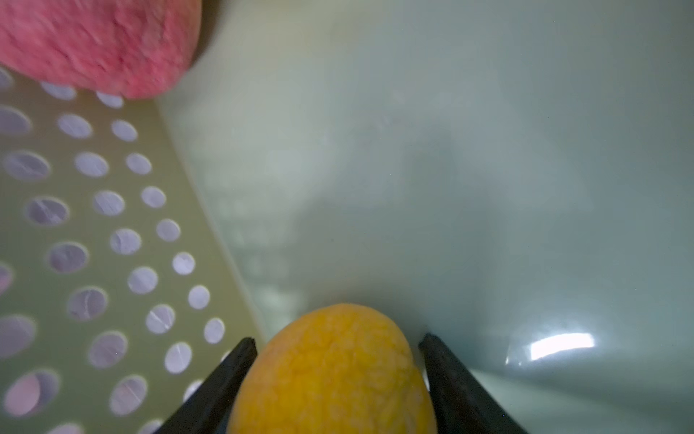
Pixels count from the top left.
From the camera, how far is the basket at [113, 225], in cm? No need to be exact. The basket at [113, 225] sits about 10 centimeters away.
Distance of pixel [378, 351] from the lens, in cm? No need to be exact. I'd estimate 7 centimeters.
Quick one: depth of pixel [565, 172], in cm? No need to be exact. Close to 7 centimeters.
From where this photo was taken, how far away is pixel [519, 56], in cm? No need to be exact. Depth: 7 centimeters.
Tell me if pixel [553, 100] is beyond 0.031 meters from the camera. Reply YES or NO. YES
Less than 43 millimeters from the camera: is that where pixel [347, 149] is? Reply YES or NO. NO
